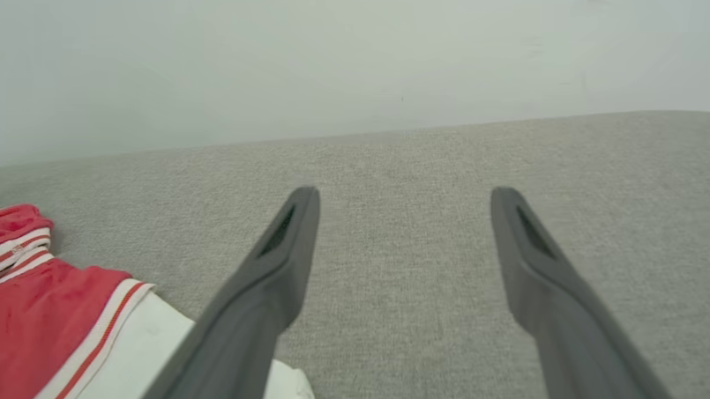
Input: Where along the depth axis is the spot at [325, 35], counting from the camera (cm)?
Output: About 50.5cm.
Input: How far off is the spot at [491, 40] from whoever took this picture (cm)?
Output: 49.0cm or so.
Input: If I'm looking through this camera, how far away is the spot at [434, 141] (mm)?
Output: Around 362mm.
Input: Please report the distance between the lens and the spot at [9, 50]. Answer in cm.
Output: About 55.2cm.
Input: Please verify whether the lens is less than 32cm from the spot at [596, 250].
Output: Yes.
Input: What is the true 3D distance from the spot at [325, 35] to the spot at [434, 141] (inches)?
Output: It's about 9.0in.
